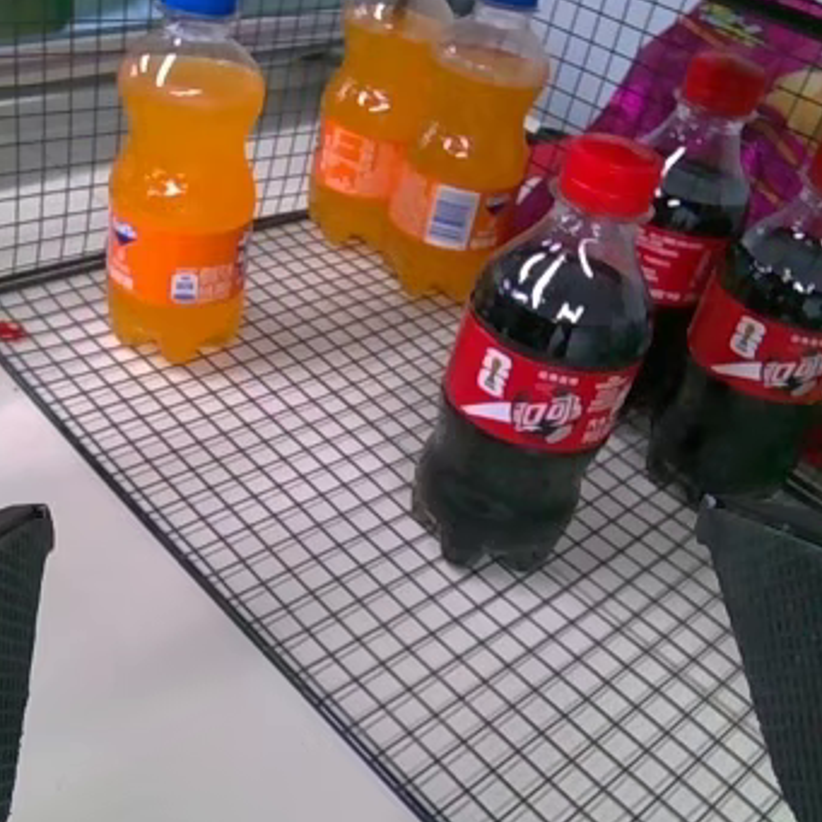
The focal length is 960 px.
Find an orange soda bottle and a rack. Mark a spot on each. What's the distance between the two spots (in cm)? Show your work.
Orange soda bottle: at (454, 194), depth ≈ 45.5 cm
Rack: at (555, 717), depth ≈ 31.5 cm
Gap in the image plane ≈ 21.5 cm
Depth gap = 45.5 - 31.5 = 14.0 cm
Straight-line distance = sqrt(gap in the image plane^2 + depth gap^2) = sqrt(21.5^2 + 14.0^2) = 25.7 cm
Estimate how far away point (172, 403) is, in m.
0.406
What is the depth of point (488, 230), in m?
0.469
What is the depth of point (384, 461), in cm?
40.2
